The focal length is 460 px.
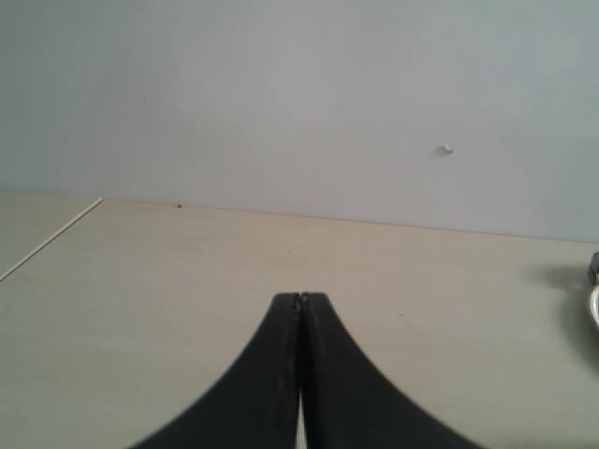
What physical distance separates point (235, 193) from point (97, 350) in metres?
0.325

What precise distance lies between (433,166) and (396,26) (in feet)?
0.649

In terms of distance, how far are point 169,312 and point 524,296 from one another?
1.317 feet

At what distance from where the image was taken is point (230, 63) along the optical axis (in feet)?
1.961

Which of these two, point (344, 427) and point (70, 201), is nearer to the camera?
point (344, 427)

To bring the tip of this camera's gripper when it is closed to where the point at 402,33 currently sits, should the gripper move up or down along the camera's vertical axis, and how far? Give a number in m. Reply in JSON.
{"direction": "up", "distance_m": 0.238}

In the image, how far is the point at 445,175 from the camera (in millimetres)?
654

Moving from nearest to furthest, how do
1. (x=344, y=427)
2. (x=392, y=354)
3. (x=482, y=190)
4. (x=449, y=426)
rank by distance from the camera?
(x=344, y=427), (x=449, y=426), (x=392, y=354), (x=482, y=190)

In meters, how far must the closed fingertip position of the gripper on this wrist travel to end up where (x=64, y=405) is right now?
0.336

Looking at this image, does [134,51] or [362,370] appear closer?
[362,370]

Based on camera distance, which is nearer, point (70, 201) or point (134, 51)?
point (134, 51)

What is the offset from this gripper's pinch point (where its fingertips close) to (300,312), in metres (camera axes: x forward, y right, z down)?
(-0.017, -0.001, -0.008)

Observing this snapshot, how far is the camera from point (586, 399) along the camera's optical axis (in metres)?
0.396

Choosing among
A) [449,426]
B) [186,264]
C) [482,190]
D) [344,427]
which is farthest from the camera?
[482,190]

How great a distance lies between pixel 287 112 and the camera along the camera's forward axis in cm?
62.6

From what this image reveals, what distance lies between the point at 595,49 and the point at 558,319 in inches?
12.60

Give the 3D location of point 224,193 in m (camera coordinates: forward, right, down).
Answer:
(0.703, -0.113, -0.016)

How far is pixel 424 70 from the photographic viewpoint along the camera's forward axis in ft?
1.908

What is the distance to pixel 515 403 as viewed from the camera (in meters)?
0.390

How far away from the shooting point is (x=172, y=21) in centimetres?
57.7

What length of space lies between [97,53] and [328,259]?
40.4cm

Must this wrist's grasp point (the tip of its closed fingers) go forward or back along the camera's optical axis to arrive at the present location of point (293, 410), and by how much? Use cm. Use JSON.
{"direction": "back", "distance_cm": 4.7}

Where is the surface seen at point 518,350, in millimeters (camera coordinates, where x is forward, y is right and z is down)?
(455, 216, 144)

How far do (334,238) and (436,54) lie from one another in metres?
0.275

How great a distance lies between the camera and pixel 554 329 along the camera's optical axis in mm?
488

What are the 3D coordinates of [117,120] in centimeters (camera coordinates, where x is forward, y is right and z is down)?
(65.4, -25.4, -11.8)

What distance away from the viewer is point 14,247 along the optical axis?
58.9 cm
